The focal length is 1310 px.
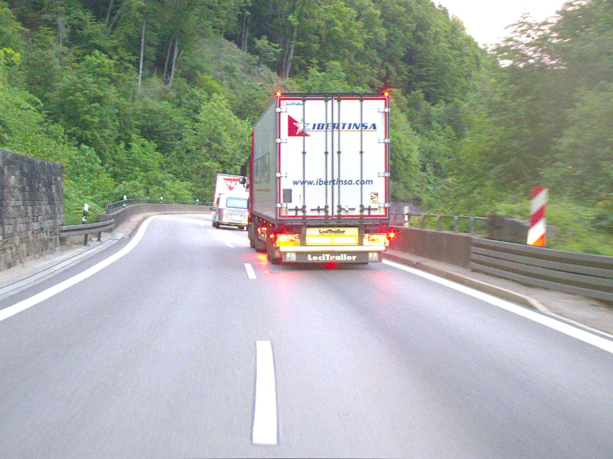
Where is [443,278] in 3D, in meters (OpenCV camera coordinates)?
(2.79, 1.00, 26.84)

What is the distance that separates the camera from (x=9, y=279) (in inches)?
994

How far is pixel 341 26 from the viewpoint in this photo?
1104 inches

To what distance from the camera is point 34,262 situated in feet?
97.1

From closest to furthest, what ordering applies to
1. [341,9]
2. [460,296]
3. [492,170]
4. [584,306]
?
[584,306] → [460,296] → [341,9] → [492,170]

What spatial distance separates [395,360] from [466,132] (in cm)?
4553

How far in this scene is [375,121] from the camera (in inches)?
1114

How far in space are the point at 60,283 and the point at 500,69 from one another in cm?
2086

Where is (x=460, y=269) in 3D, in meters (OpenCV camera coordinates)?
(3.29, 0.85, 28.04)

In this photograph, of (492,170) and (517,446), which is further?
(492,170)

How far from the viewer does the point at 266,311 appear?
19.0 metres

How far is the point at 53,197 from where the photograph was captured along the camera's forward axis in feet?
110

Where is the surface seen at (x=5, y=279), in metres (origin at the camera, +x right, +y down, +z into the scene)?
(-5.71, 0.95, 24.85)

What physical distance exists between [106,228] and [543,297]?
83.6 feet

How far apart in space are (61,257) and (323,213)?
831 cm

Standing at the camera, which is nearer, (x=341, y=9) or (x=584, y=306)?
(x=584, y=306)

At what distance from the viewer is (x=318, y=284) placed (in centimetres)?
2475

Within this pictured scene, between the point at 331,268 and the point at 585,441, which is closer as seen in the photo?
the point at 585,441

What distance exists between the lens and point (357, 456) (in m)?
8.06

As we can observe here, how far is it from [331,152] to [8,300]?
9.56m

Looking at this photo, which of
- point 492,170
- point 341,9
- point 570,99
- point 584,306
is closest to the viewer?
point 584,306

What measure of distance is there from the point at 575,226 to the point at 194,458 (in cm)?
1629

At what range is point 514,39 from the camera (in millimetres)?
43506
